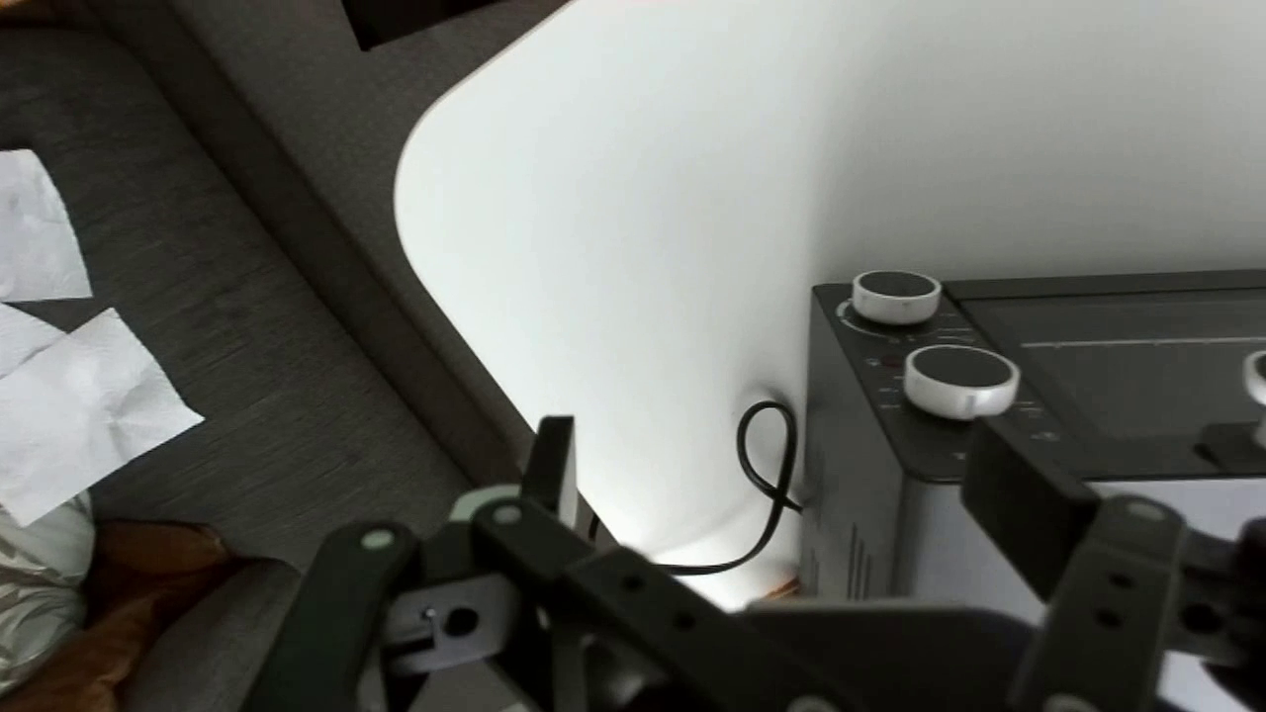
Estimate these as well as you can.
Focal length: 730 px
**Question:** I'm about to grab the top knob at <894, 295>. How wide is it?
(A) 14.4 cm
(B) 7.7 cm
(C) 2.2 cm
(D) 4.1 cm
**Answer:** D

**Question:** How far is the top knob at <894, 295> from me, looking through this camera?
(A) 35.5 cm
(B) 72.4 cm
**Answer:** A

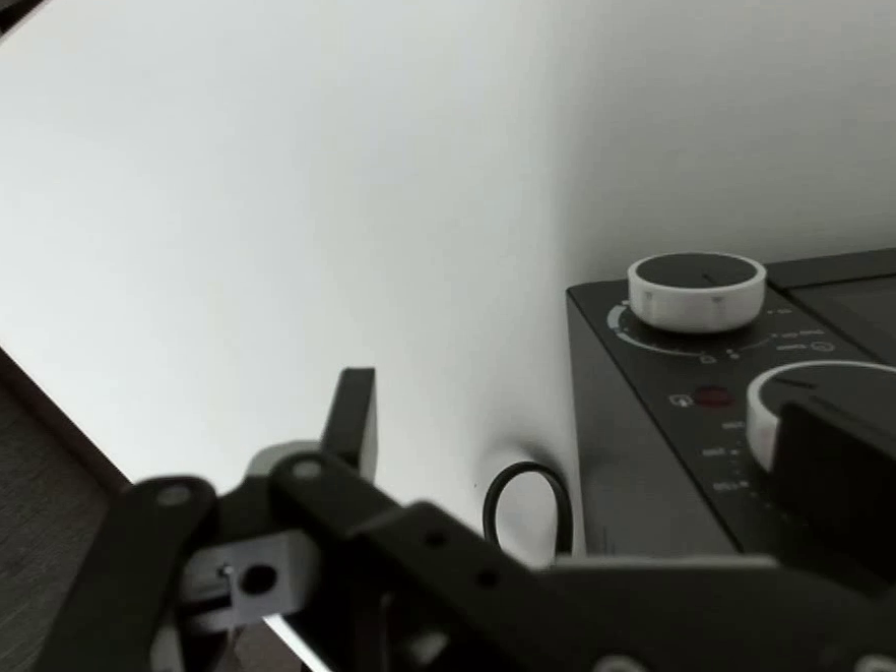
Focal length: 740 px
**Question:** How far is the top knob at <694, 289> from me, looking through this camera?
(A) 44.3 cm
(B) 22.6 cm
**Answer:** B

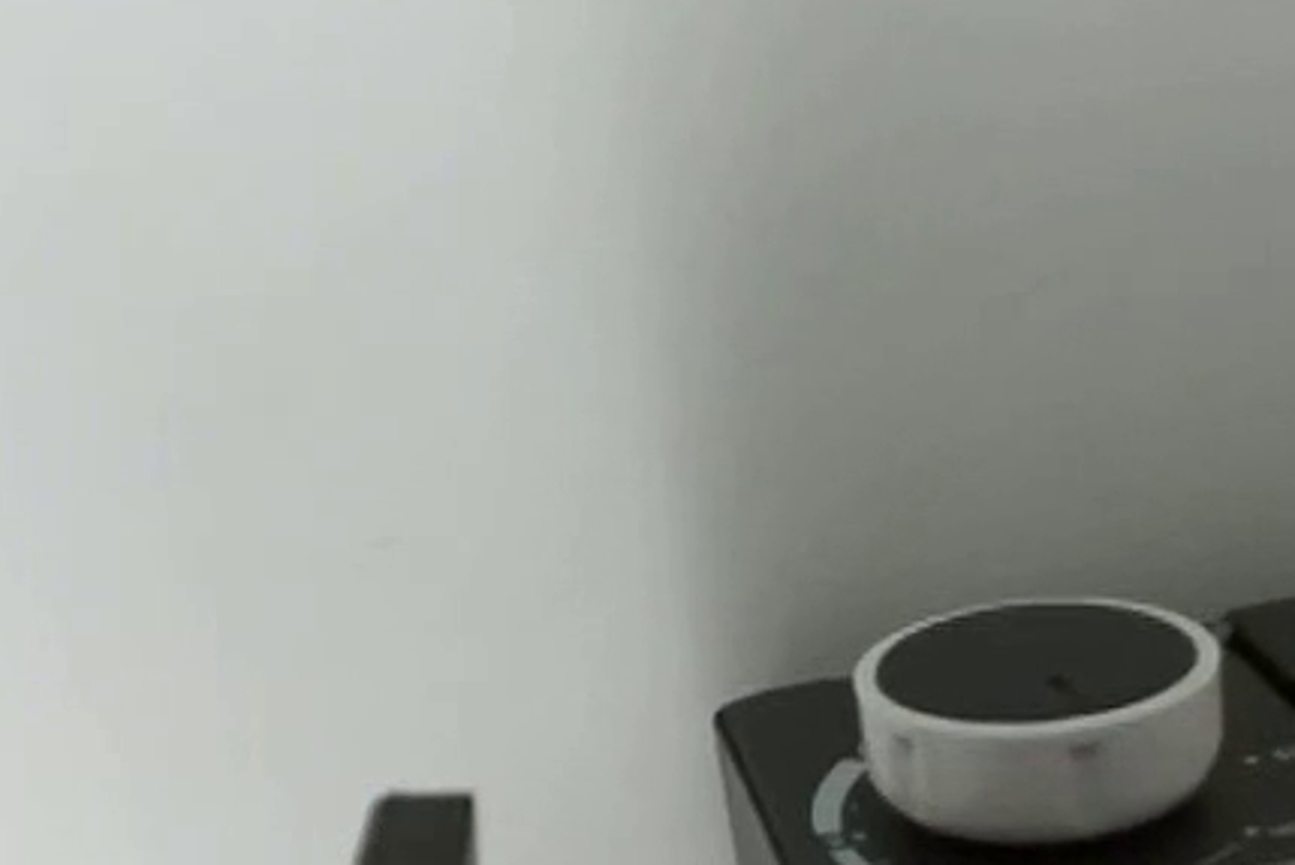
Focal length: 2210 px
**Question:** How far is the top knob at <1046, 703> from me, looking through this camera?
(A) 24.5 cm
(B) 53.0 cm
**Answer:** A

